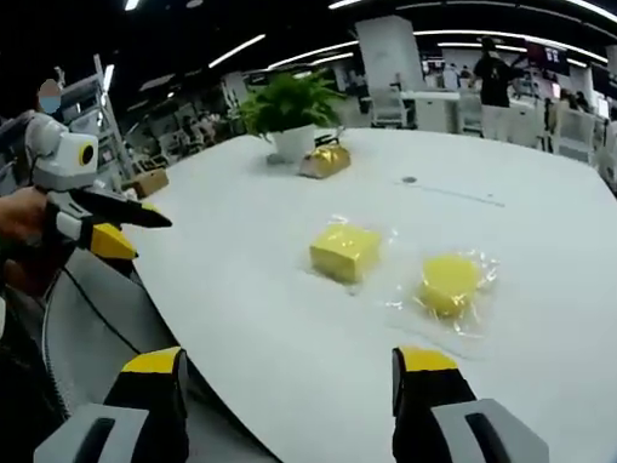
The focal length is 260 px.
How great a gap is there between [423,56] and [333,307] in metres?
5.706

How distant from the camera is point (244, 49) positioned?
15.016 ft

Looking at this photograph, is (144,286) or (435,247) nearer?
(435,247)

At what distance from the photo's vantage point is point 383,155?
0.812m

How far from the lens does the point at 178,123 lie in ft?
15.517

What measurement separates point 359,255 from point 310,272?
0.287ft

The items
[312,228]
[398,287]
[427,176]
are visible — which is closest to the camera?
[398,287]

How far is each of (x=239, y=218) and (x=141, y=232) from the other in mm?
386

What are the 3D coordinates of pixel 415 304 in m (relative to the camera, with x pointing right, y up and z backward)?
(0.137, -0.091, -0.297)

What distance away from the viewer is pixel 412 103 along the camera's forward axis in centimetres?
281.3

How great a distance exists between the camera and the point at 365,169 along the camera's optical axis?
0.727 metres

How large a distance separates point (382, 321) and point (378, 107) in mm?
3615

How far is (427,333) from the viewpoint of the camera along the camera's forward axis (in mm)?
256

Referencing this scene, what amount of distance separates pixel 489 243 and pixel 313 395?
0.358 metres

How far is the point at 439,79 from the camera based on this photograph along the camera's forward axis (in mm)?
4027

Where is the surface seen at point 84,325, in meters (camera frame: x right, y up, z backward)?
(-0.277, -0.116, -0.211)

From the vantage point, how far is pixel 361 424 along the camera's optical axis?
18.5 cm

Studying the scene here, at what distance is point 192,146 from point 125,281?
532.4 cm

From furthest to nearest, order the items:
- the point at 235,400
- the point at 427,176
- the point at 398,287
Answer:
the point at 427,176, the point at 398,287, the point at 235,400

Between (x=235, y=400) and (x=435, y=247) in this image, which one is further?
(x=435, y=247)

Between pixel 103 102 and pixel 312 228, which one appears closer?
pixel 312 228

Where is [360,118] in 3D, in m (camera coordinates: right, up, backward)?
(0.978, 2.074, -4.316)

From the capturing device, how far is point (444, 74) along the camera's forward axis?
3.937 meters
